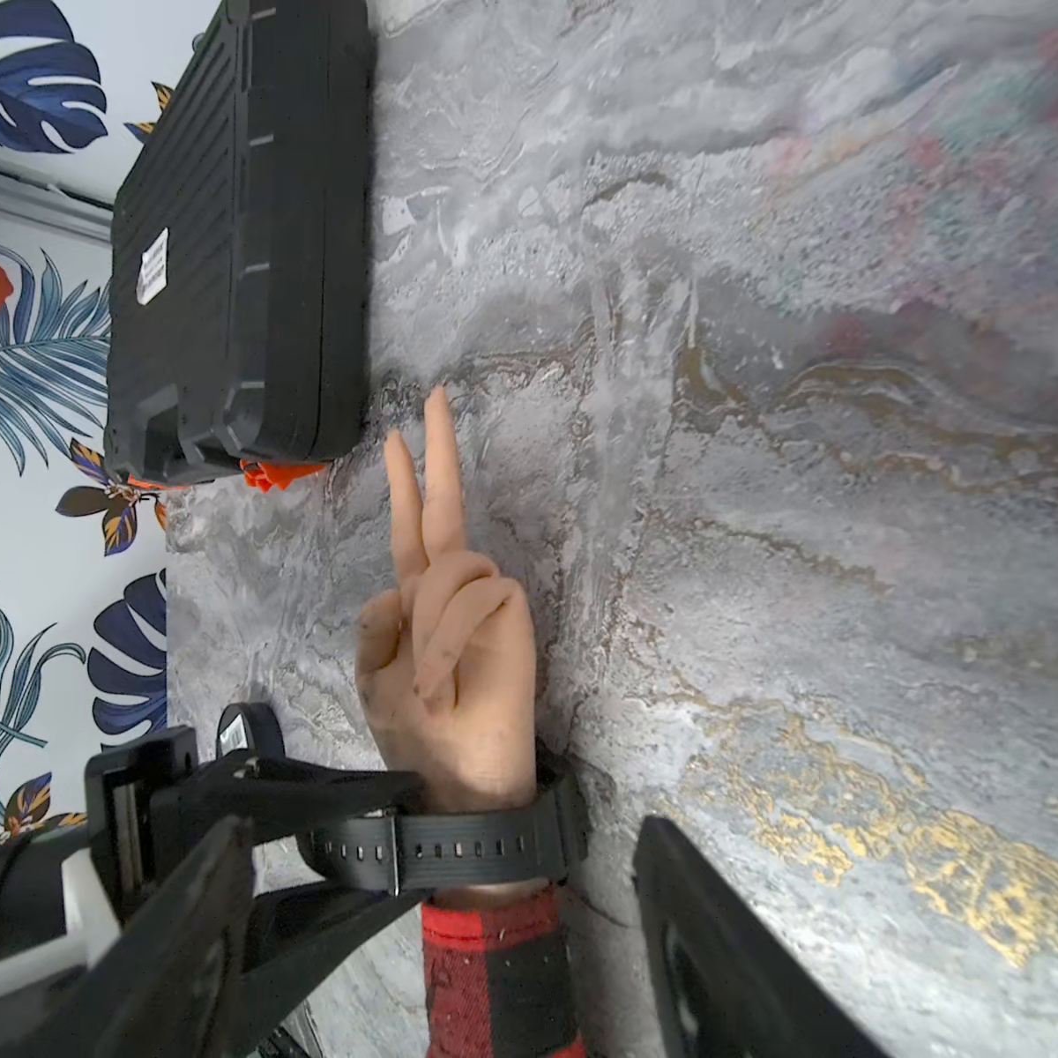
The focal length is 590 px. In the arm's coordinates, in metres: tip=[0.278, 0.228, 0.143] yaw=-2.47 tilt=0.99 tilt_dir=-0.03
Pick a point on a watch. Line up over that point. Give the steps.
Watch: pixel (394, 853)
Where the gripper would land: (788, 729)
Offset right in the image ≈ -0.103 m
Offset up in the image ≈ -0.047 m
Image right, in the arm's axes = (cos(yaw), sin(yaw)) = (cos(-2.47), sin(-2.47)) = (-0.783, -0.622)
Image up, in the arm's axes = (-sin(yaw), cos(yaw)) = (0.622, -0.783)
Move = offset right · image right + offset up · image up = -0.103 · (-0.783, -0.622) + (-0.047) · (0.622, -0.783) = (0.051, 0.101) m
New position = tip + move = (0.278, 0.228) + (0.051, 0.101) = (0.329, 0.329) m
Distance to move = √(0.051² + 0.101²) = 0.113 m
Lined up before the move (within 0.02 m)? 0.113 ≥ 0.02, so no
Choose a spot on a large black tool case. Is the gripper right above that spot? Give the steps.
Large black tool case: pixel (241, 204)
Where the gripper would land: (788, 729)
Offset right in the image ≈ -0.237 m
Offset up in the image ≈ 0.237 m
Image right, in the arm's axes = (cos(yaw), sin(yaw)) = (cos(-2.47), sin(-2.47)) = (-0.783, -0.622)
Image up, in the arm's axes = (-sin(yaw), cos(yaw)) = (0.622, -0.783)
Move = offset right · image right + offset up · image up = -0.237 · (-0.783, -0.622) + 0.237 · (0.622, -0.783) = (0.333, -0.038) m
New position = tip + move = (0.278, 0.228) + (0.333, -0.038) = (0.611, 0.190) m
Distance to move = √(0.333² + (-0.038)²) = 0.335 m
Lined up (within 0.02 m)? 0.335 ≥ 0.02, so no
